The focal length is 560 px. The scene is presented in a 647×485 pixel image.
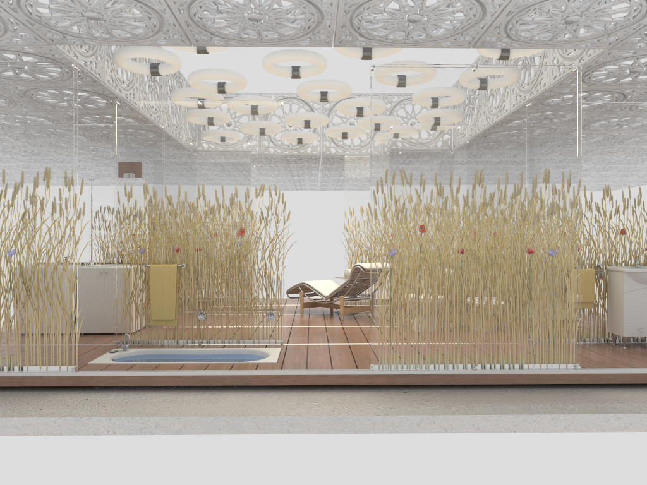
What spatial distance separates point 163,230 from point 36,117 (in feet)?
5.63

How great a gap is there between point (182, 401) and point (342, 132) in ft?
22.2

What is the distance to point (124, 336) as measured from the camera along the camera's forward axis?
562 centimetres

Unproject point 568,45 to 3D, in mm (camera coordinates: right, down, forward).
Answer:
(2123, -1708, 4846)

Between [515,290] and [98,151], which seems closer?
[515,290]

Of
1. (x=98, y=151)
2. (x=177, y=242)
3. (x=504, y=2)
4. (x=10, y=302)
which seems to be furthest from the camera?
(x=98, y=151)

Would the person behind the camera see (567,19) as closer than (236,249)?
Yes

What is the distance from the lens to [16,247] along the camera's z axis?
469cm

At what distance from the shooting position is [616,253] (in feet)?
19.9

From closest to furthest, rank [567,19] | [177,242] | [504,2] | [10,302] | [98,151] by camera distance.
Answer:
[504,2] → [567,19] → [10,302] → [177,242] → [98,151]

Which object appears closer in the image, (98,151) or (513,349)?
(513,349)

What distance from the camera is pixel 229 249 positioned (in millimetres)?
5974

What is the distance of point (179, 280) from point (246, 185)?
48.8 inches

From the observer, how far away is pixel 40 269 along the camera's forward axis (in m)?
4.70

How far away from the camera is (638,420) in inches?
162

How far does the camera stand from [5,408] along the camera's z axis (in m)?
4.25

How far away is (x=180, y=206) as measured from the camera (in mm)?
5961

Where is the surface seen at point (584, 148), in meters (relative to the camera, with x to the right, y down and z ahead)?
(2.82, -1.02, 6.05)

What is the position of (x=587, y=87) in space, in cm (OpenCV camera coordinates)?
(289, -170, 614)

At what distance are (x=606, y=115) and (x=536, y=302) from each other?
259 centimetres

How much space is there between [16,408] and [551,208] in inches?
180

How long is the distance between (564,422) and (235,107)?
4.29 m

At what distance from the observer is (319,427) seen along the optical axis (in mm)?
4065
